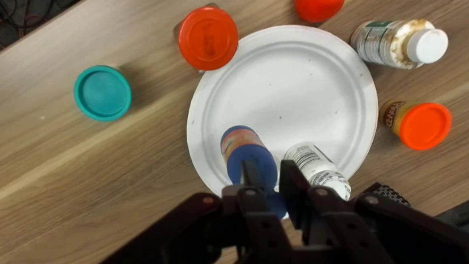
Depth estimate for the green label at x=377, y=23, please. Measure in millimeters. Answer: around 293 mm
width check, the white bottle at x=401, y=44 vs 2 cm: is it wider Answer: yes
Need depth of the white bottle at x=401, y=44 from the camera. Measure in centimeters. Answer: around 25.4 cm
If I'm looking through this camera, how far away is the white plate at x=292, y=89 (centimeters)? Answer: around 34.1 cm
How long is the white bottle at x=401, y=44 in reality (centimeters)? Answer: around 9.0 cm
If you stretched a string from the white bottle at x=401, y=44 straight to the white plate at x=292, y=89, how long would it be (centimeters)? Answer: around 11.4 cm
